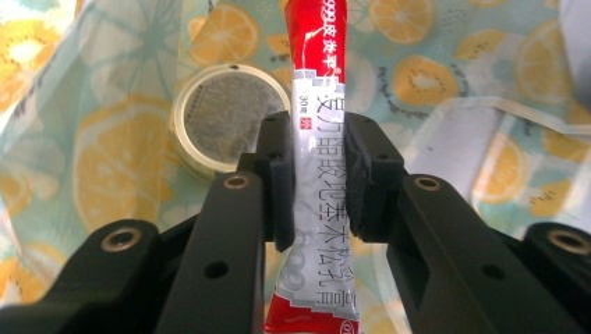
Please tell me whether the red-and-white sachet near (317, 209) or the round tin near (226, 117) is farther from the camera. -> Looks like the round tin.
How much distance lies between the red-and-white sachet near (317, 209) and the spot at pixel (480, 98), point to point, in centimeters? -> The distance is about 18.7 centimeters.
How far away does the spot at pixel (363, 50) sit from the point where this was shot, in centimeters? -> About 21.1 centimeters from the camera.
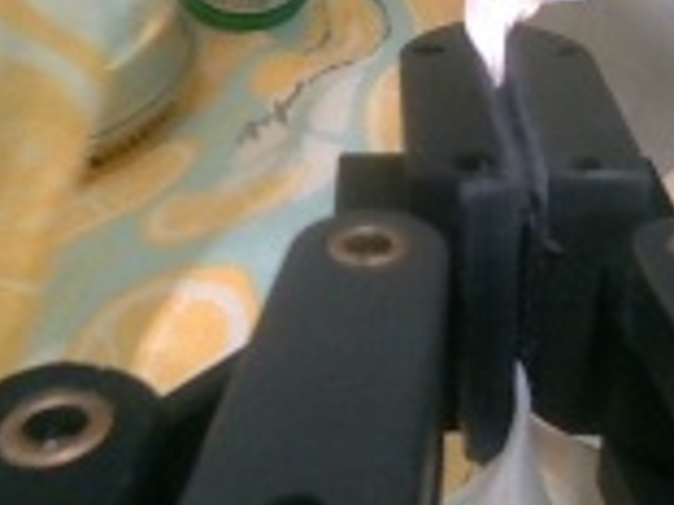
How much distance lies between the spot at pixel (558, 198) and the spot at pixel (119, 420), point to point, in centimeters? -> The distance is about 3.6 centimeters.
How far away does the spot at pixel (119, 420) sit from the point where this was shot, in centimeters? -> About 5.8 centimeters from the camera.
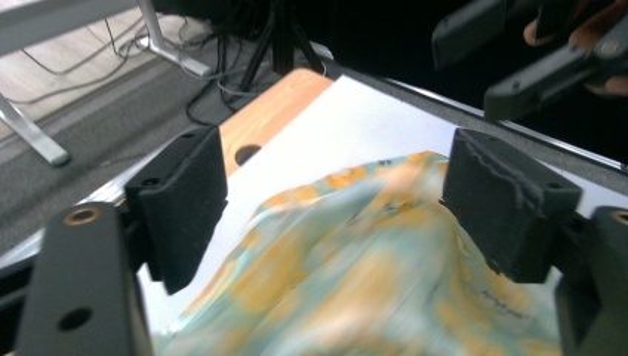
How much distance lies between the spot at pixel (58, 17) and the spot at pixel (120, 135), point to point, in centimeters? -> The distance is about 49.1 centimeters.
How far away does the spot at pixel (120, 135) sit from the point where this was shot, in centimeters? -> About 133.2 centimeters from the camera.
